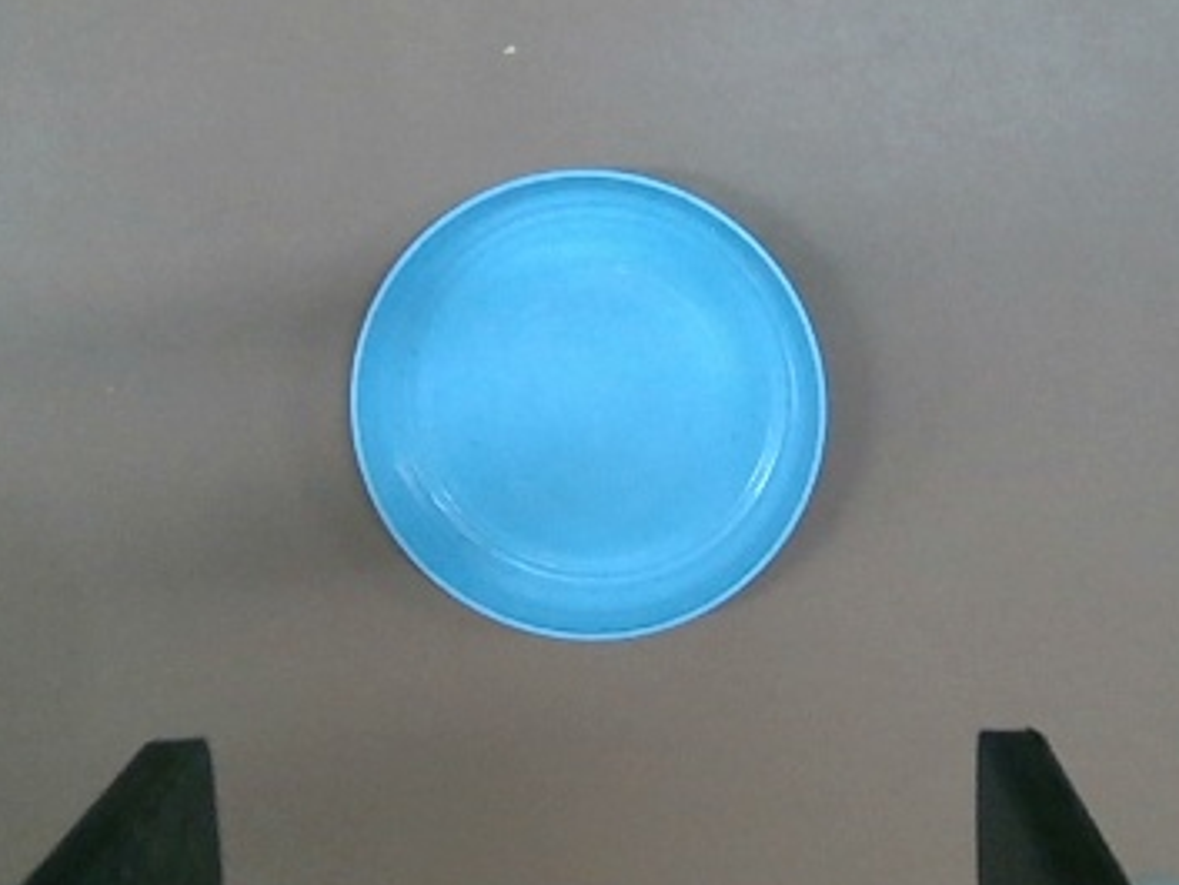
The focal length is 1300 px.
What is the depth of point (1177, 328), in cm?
54.7
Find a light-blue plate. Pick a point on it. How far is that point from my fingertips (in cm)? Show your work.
Where the fingertips would meet: pixel (597, 756), depth ≈ 16.4 cm
Light-blue plate: pixel (589, 362), depth ≈ 55.1 cm
Forward = object depth - fingertip depth = 55.1 - 16.4 = 38.7 cm
Right of the fingertips ≈ -2.9 cm
Down from the fingertips ≈ -2.7 cm
Total distance = sqrt(forward^2 + right^2 + down^2) = sqrt(38.7^2 + (-2.9)^2 + (-2.7)^2) = 38.9 cm
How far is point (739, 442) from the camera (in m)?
0.550
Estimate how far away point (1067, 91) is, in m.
0.539
